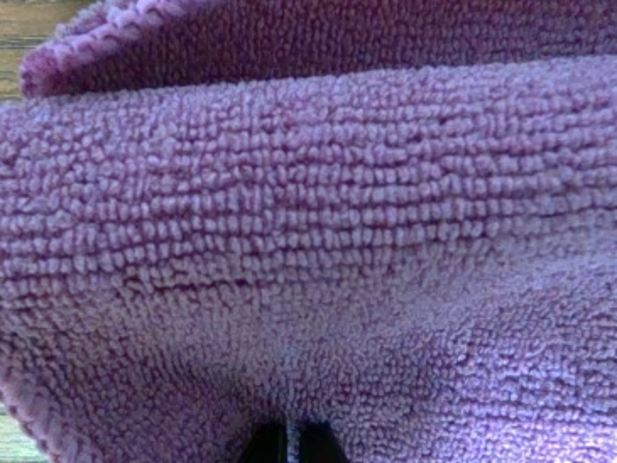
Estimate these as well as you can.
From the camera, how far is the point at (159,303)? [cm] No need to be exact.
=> 6
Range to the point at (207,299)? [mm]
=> 59
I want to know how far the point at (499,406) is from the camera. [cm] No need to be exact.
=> 8
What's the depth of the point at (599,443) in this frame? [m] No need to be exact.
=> 0.08
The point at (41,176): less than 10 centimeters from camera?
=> Yes.
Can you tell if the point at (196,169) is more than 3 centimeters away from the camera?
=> Yes.
